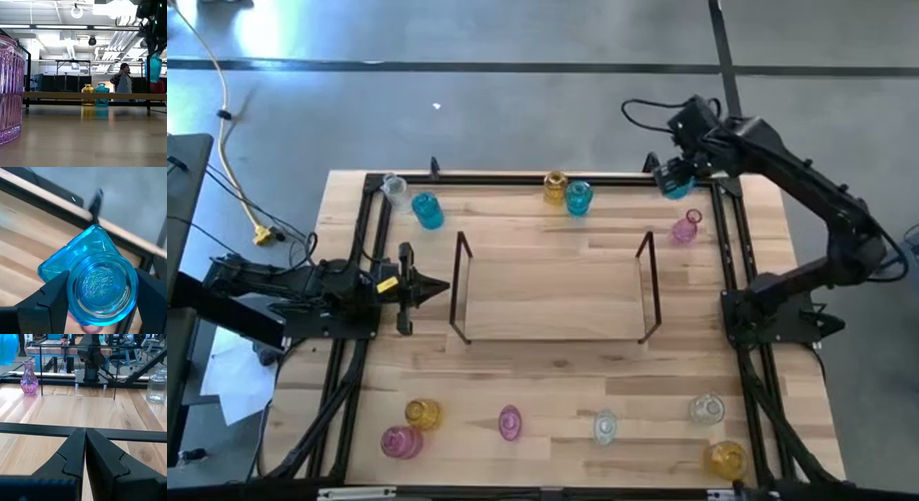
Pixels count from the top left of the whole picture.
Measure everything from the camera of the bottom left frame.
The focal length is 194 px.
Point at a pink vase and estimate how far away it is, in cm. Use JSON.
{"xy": [29, 381], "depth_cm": 65.9}
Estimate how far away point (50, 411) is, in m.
0.556
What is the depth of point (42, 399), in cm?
63.6
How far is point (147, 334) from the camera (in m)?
1.791
